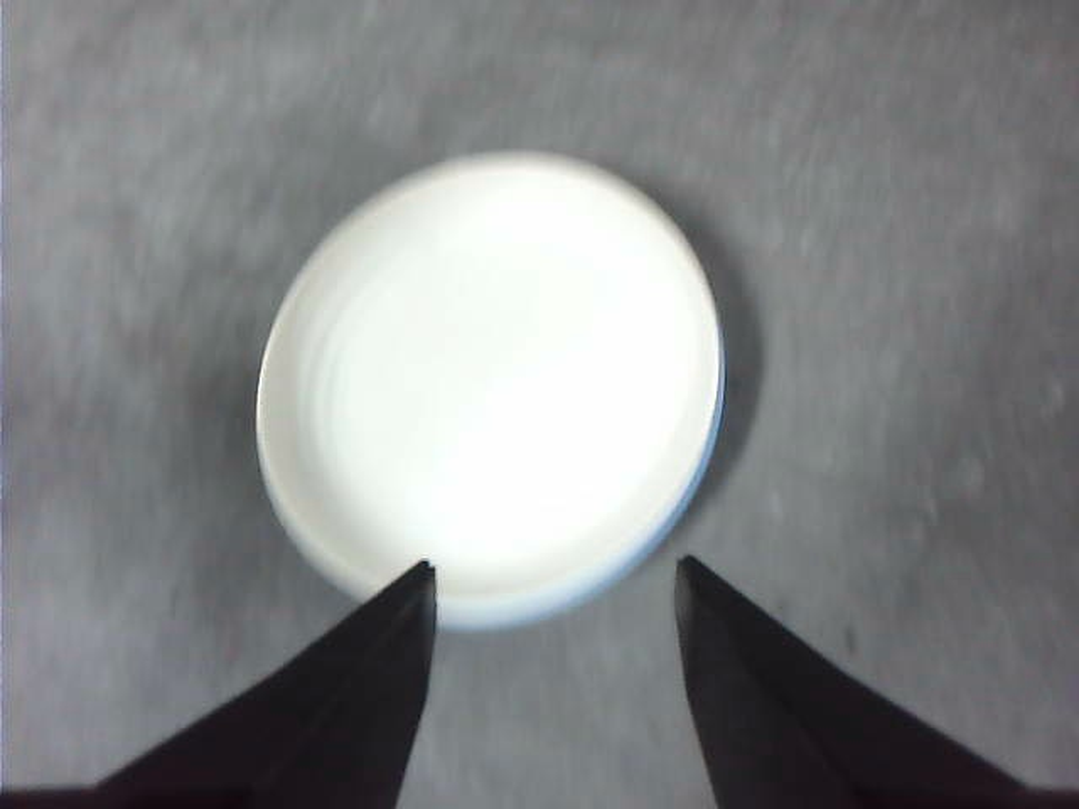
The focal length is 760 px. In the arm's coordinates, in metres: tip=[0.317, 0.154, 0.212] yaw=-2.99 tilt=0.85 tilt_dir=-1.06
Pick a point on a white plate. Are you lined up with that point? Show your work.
White plate: at (491, 380)
Where the gripper would land if it went straight down: (730, 669)
Error right in the picture ≈ -0.095 m
Error up in the picture ≈ 0.123 m
Picture right, in the arm's axes = (cos(yaw), sin(yaw)) = (cos(-2.99), sin(-2.99)) = (-0.989, -0.151)
Picture up, in the arm's axes = (-sin(yaw), cos(yaw)) = (0.151, -0.989)
Move = error right · picture right + error up · picture up = -0.095 · (-0.989, -0.151) + 0.123 · (0.151, -0.989) = (0.113, -0.107) m
Goal = tip + move = (0.317, 0.154) + (0.113, -0.107) = (0.430, 0.047) m
Length of the move = √(0.113² + (-0.107)²) = 0.156 m
Lined up (within 0.02 m)? 0.156 ≥ 0.02, so no
